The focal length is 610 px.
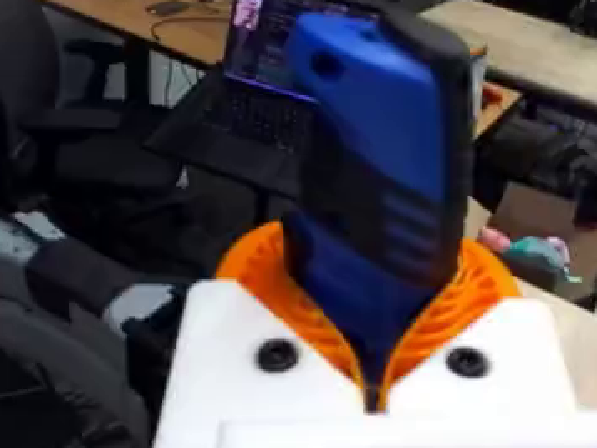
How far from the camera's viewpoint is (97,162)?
174.0cm

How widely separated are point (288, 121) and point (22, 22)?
100.2 centimetres

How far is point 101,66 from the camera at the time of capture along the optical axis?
6.660 ft

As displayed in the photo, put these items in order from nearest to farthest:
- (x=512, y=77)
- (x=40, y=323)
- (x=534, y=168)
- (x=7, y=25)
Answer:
(x=40, y=323)
(x=7, y=25)
(x=512, y=77)
(x=534, y=168)

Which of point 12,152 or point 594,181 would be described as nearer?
point 12,152

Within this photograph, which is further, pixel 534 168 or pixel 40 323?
pixel 534 168

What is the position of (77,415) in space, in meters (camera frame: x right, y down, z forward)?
(-0.555, 0.484, 1.650)

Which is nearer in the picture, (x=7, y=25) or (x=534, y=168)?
(x=7, y=25)

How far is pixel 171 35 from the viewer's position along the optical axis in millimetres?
1803

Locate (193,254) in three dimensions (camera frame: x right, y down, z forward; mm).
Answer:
(-363, 106, 2195)

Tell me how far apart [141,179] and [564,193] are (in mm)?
1839

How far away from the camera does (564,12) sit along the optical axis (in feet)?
11.612

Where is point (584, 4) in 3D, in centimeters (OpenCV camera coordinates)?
(119.6, -92.2, 241.5)

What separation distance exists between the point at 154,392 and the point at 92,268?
112 mm

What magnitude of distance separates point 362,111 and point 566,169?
277.0 centimetres

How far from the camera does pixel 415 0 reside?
8.981 ft

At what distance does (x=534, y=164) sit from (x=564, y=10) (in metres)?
1.570

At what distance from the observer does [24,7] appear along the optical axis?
68.73 inches

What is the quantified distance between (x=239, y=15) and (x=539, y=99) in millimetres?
1241

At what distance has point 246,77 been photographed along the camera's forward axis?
1.206 metres

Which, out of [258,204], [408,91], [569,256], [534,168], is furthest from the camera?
[534,168]

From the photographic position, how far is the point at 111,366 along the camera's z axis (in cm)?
50.2

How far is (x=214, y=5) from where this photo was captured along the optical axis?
6.832 feet
